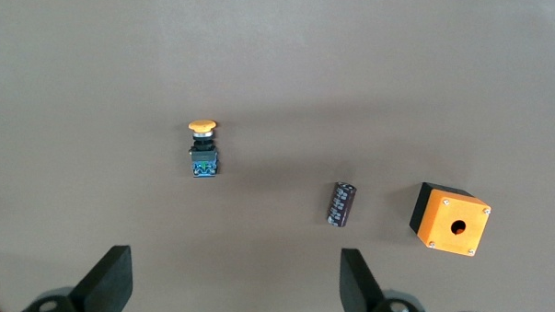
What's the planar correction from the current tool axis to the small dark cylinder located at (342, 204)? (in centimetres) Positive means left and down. [-13.2, +9.6]
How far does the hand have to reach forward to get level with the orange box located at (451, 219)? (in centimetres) 31.6
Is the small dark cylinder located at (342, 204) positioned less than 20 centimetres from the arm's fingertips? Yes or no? no
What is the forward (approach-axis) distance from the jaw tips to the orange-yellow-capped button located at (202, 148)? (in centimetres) 35.2
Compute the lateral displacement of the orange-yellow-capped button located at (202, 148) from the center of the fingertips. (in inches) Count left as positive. +2.8
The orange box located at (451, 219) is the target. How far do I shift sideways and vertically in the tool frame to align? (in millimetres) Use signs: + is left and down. [-276, +106]
